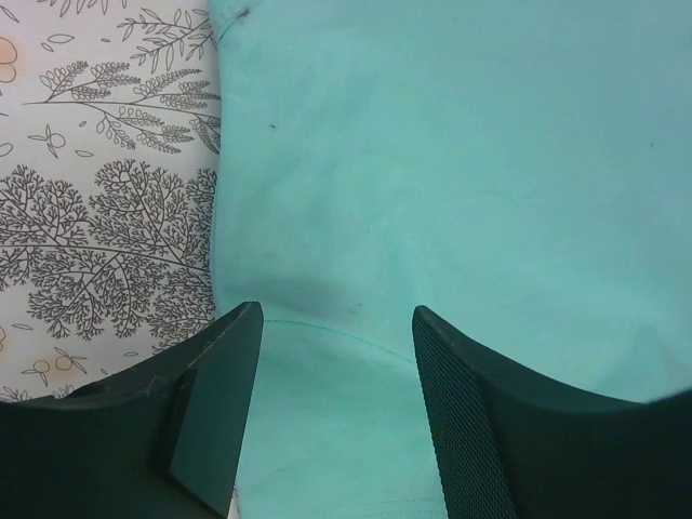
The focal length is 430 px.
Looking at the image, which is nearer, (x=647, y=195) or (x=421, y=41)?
(x=421, y=41)

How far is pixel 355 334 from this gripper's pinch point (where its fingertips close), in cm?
7.2

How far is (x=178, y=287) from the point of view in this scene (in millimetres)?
194

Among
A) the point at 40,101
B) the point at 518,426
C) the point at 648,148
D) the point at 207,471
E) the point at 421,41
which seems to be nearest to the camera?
the point at 518,426

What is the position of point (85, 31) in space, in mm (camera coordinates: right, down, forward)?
(-101, -93, 168)

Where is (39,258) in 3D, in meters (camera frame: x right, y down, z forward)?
(-0.127, -0.002, 0.179)

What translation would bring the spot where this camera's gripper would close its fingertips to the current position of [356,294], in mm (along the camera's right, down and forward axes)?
(11, -2, 64)

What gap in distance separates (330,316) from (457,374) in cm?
12.4

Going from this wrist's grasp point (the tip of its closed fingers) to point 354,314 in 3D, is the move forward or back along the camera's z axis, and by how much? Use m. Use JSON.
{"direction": "forward", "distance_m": 0.066}

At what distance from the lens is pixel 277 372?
21.1 cm

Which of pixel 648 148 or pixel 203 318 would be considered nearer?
pixel 203 318

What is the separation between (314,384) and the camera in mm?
218

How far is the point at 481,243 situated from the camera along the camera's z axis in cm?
22.6

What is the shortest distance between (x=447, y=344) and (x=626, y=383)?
237mm

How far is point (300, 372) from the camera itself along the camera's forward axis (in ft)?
0.705

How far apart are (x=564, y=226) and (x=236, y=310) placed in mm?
192

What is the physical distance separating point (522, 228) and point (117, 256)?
0.204 meters

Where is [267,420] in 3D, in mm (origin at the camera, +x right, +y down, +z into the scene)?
(-36, 80, 216)

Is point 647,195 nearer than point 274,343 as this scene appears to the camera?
No

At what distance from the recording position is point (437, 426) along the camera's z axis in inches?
4.34

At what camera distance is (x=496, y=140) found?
0.217m

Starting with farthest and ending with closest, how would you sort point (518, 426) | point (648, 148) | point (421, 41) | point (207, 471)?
point (648, 148), point (421, 41), point (207, 471), point (518, 426)

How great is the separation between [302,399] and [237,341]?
112 millimetres

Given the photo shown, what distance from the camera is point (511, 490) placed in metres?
0.065

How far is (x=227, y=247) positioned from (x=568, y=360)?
21.0 cm

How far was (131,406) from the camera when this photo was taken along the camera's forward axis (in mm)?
62

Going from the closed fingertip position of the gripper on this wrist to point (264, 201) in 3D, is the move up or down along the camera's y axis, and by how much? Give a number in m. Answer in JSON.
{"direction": "up", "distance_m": 0.045}
